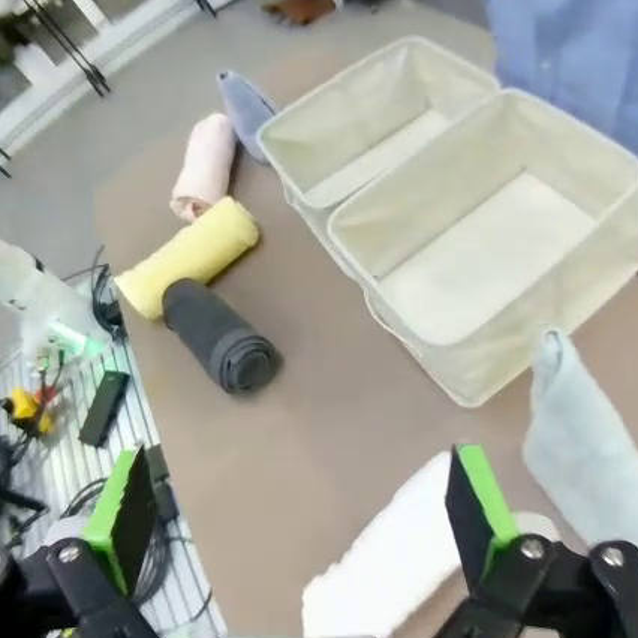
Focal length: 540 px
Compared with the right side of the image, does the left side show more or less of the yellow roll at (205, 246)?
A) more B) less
A)
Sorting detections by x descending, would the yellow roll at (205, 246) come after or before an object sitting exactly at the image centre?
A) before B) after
B)
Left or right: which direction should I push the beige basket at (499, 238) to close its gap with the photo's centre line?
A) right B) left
B)
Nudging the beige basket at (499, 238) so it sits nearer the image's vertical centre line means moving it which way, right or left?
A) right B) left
B)
